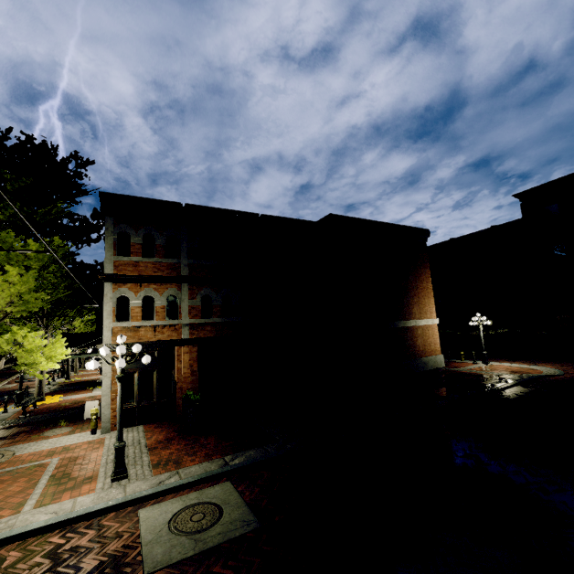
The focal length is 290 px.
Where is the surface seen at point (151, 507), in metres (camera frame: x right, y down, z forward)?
(-2.99, 4.88, 6.47)

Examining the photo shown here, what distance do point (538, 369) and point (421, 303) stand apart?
7847 mm

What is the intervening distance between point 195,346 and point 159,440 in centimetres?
410

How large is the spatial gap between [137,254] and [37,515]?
9219 millimetres

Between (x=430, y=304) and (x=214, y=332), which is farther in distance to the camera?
(x=430, y=304)

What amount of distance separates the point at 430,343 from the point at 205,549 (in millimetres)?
20168

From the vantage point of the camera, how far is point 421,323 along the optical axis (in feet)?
69.1

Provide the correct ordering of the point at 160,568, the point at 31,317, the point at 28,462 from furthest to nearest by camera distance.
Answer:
the point at 31,317
the point at 28,462
the point at 160,568

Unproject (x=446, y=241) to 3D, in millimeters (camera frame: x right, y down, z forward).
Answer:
(21358, -6026, 39098)

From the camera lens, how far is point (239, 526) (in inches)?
224

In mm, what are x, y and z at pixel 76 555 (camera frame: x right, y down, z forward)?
(-3750, 4783, 5225)

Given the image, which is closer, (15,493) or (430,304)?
(15,493)

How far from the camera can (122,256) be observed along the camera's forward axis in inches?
491

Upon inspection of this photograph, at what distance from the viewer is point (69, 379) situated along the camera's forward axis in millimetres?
27033

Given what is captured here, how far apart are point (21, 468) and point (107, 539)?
551 cm

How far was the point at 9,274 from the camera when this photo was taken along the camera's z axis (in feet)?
30.6

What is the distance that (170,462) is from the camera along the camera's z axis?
8.49 meters

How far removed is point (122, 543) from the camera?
17.9 feet

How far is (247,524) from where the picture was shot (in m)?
5.72

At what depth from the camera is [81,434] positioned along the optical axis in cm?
1135

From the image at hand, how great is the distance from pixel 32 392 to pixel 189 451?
20448 mm

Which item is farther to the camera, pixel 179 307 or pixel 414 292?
pixel 414 292

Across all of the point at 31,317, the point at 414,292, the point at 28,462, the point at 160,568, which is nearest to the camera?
the point at 160,568
